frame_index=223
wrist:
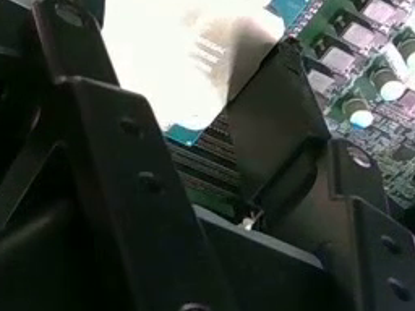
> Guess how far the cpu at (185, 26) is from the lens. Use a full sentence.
Relative to the camera, the cpu at (185, 26) sits at a depth of 145 mm.
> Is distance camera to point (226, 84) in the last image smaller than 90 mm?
No
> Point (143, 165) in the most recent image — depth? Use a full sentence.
The camera sees point (143, 165) in the most recent image at a depth of 81 mm.
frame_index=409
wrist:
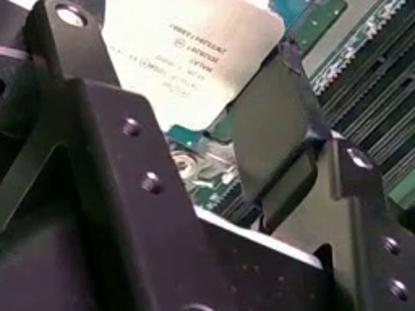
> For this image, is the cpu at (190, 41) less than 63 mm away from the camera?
No
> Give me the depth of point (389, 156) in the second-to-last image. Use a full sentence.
As far as I can tell, point (389, 156) in the second-to-last image is 254 mm from the camera.
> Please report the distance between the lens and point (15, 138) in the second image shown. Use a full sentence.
Relative to the camera, point (15, 138) in the second image shown sits at a depth of 109 mm.
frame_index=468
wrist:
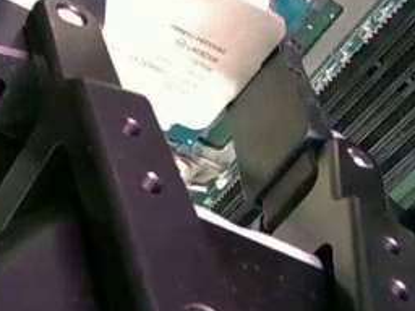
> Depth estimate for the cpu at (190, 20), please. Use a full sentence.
The cpu at (190, 20) has a depth from the camera of 143 mm.
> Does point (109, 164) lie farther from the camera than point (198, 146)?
No
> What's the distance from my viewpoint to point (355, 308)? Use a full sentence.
In this image, the depth of point (355, 308) is roughly 88 mm.
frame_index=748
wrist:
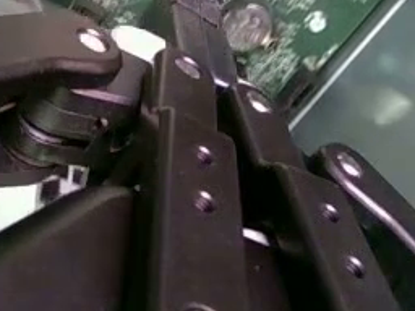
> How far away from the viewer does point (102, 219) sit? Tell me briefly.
The picture puts point (102, 219) at a depth of 83 mm.
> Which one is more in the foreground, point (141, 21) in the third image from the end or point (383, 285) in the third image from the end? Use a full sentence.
Of point (141, 21) in the third image from the end and point (383, 285) in the third image from the end, the one in front from the camera's view is point (383, 285) in the third image from the end.
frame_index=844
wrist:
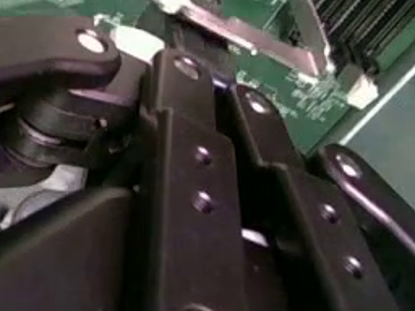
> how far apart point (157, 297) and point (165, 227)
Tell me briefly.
The distance of point (157, 297) from point (165, 227) is about 11 mm.
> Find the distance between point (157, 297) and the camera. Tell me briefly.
The z-distance from the camera to point (157, 297) is 68 mm.
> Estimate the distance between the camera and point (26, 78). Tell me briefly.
The camera sees point (26, 78) at a depth of 97 mm.
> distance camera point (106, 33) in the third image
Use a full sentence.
Point (106, 33) in the third image lies at roughly 143 mm from the camera.
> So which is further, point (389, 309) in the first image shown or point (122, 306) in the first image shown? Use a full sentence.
Of point (389, 309) in the first image shown and point (122, 306) in the first image shown, the one sitting further away is point (389, 309) in the first image shown.
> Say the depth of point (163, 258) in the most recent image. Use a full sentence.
Point (163, 258) in the most recent image is at a depth of 73 mm.
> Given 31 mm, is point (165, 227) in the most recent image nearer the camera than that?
No
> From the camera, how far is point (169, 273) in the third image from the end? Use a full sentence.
The camera sees point (169, 273) in the third image from the end at a depth of 69 mm.
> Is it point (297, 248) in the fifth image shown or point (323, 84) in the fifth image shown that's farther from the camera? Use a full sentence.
Given point (297, 248) in the fifth image shown and point (323, 84) in the fifth image shown, the farther one from the lens is point (323, 84) in the fifth image shown.
